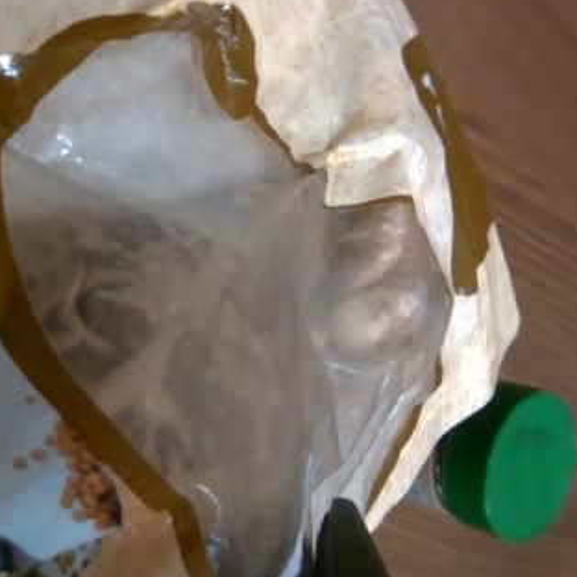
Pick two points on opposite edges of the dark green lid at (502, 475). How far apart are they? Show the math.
Real size ≈ 6.1 cm
Edges: (485, 529), (532, 389)
Size in the image = √((532 - 485)² + (529 - 389)²) = 148 px
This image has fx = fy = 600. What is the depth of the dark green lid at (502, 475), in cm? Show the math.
Distance from the camera = focal length · real size / size in the image = 600 · 6.1 / 148 = 24.7 cm
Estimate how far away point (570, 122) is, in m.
0.380
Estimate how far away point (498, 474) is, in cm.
24.5
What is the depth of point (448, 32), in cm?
31.3
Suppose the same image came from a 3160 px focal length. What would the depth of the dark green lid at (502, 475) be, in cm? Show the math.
Distance from the camera = focal length · real size / size in the image = 3160 · 6.1 / 148 = 130.2 cm
